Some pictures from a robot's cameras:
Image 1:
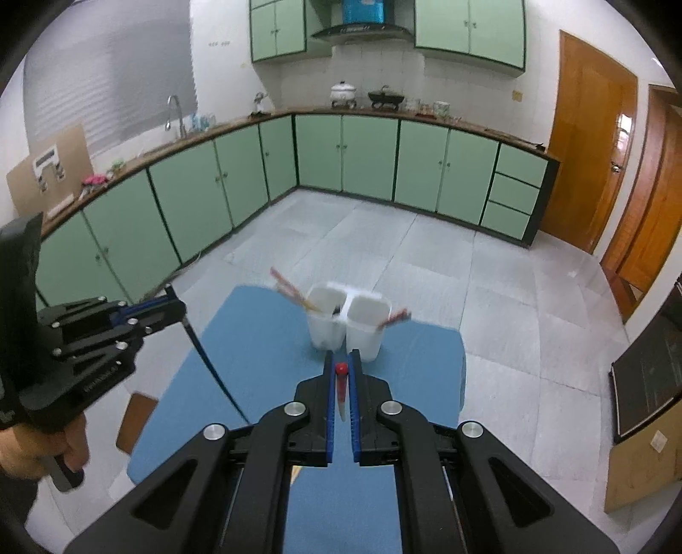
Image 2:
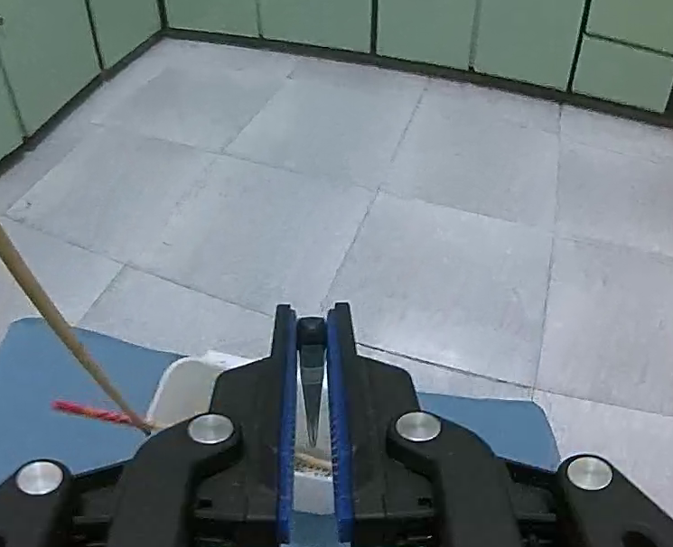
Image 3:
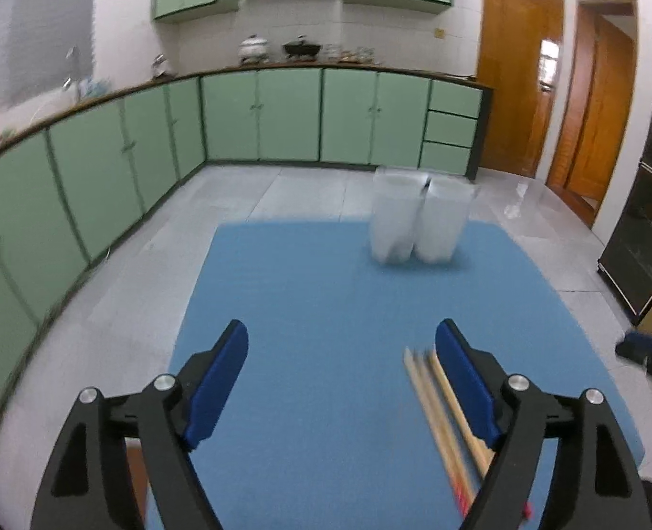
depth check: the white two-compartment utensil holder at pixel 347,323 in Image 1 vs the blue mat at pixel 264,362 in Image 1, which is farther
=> the blue mat
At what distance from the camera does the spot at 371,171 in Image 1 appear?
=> about 2.0 metres
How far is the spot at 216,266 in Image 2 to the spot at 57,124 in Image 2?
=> about 0.9 metres
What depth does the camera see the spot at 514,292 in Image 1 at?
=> about 1.4 metres
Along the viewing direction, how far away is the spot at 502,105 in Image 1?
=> about 1.5 metres
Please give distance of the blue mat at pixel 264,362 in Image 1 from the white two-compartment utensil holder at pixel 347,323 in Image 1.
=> about 0.2 metres
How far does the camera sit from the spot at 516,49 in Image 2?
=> about 1.7 metres
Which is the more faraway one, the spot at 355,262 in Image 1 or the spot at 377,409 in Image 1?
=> the spot at 355,262 in Image 1
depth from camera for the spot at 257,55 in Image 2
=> about 2.0 metres
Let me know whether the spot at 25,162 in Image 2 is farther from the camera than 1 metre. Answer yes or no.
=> yes
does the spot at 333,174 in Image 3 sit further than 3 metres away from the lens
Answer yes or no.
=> no
